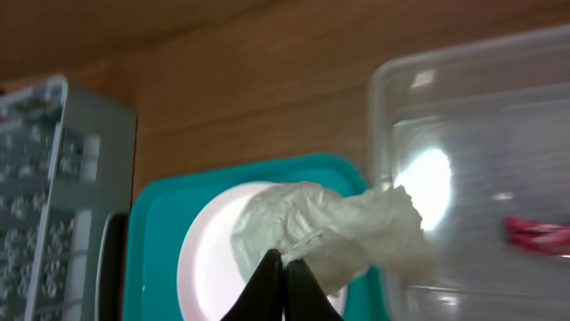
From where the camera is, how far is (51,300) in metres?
0.305

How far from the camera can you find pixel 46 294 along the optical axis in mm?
302

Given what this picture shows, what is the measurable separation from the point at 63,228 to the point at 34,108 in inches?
7.88

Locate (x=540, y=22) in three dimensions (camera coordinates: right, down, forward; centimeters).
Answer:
(25.1, -13.3, 27.9)

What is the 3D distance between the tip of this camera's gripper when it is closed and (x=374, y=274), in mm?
205

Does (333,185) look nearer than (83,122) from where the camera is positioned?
Yes

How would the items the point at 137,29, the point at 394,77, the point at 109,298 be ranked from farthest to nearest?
the point at 137,29 → the point at 109,298 → the point at 394,77

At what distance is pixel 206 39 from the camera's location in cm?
42.9

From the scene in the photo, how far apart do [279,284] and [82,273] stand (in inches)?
14.26

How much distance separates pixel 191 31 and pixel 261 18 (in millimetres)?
120

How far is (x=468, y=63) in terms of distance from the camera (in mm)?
211

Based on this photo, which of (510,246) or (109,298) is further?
(109,298)

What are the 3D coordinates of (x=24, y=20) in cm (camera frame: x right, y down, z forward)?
(-37.4, -20.2, 41.6)

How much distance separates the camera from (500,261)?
0.241 meters

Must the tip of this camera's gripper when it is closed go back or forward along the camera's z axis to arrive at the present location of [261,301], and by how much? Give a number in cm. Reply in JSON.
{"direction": "back", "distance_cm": 3.4}

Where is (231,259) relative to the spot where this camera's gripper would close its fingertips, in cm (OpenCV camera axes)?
(-5.7, 7.6, 22.6)

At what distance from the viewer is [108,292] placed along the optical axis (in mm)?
352

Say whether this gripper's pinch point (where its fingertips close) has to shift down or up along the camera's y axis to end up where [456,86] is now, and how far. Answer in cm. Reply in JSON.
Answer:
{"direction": "up", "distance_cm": 9.7}

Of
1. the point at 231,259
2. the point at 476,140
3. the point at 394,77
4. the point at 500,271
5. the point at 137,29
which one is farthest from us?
the point at 137,29

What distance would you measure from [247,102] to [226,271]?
207mm

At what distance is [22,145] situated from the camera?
1.440 ft

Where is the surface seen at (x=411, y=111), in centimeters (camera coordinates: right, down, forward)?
(12.7, -4.7, 28.5)

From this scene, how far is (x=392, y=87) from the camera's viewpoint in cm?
22.9

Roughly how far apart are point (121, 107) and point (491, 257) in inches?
19.04

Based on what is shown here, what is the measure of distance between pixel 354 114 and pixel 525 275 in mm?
206

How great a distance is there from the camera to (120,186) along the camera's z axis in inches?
15.71

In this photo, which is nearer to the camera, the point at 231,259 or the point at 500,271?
the point at 500,271
